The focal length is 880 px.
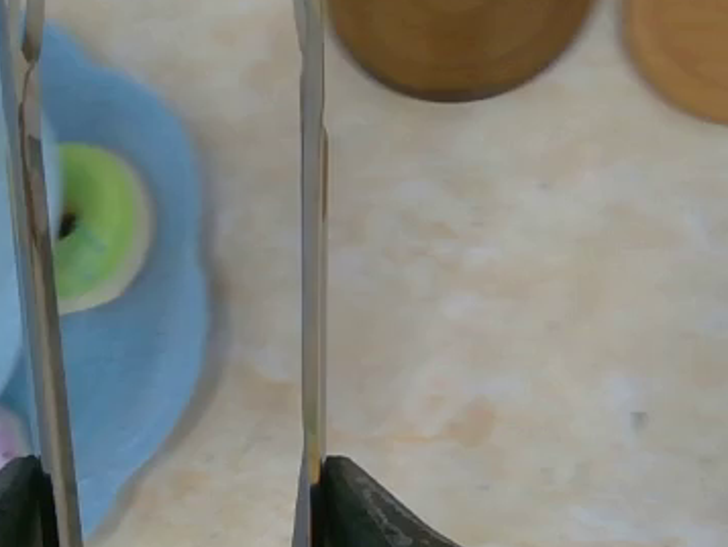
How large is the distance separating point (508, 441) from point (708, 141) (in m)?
0.134

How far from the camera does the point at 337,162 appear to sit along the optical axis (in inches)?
14.46

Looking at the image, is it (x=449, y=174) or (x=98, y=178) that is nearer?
(x=98, y=178)

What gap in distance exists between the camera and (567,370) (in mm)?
339

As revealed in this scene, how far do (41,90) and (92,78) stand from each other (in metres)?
0.024

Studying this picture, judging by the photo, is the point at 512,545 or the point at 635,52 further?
the point at 635,52

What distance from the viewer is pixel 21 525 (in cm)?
11.2

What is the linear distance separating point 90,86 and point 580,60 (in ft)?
0.643

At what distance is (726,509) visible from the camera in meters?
0.323

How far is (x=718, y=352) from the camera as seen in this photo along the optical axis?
337 mm

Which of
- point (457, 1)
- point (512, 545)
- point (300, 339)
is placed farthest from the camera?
point (457, 1)

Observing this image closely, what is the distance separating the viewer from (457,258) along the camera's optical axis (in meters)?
0.353

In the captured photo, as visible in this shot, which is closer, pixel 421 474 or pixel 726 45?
pixel 421 474

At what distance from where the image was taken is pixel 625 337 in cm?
34.1

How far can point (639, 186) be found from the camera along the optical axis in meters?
0.355

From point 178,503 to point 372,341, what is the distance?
0.099 metres

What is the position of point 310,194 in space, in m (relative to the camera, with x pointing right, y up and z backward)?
(-0.023, 0.031, -0.363)

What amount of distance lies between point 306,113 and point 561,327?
13.3 centimetres

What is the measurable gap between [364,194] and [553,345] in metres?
0.093

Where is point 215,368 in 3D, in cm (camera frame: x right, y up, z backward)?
(-6.0, -3.8, -34.9)

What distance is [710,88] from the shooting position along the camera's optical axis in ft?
1.170

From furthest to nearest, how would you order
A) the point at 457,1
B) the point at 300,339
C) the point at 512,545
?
the point at 457,1
the point at 300,339
the point at 512,545

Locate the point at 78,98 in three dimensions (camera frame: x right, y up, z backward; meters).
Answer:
(-0.120, 0.074, -0.363)
